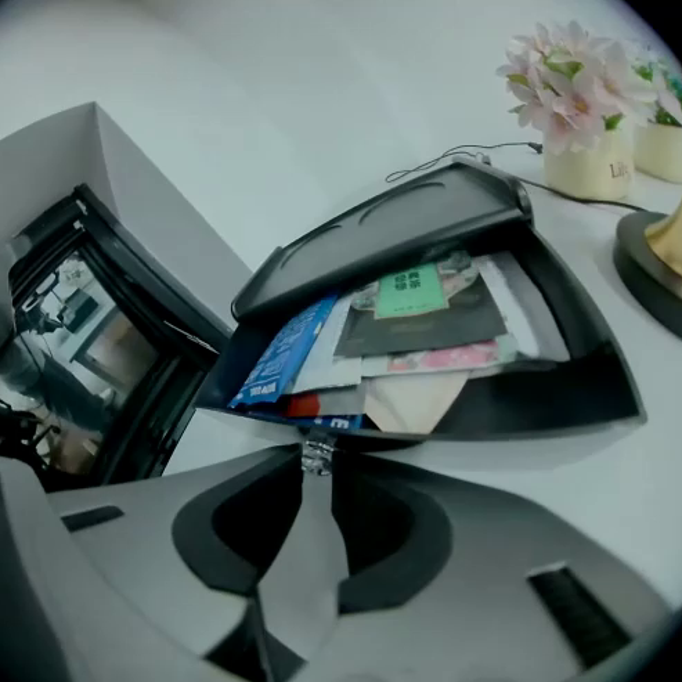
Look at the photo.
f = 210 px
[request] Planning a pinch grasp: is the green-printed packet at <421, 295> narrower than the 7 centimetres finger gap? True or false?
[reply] True
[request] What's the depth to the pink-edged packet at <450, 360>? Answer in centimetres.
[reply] Approximately 7.9 centimetres.
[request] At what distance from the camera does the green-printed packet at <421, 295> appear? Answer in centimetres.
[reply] The green-printed packet at <421, 295> sits about 10.2 centimetres away.
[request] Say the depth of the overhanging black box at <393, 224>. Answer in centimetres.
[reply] I'd estimate 13.1 centimetres.
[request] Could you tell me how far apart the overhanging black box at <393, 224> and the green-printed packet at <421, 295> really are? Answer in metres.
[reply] It comes to 0.066 metres.
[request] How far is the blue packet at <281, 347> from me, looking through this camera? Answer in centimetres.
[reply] The depth is 14.3 centimetres.
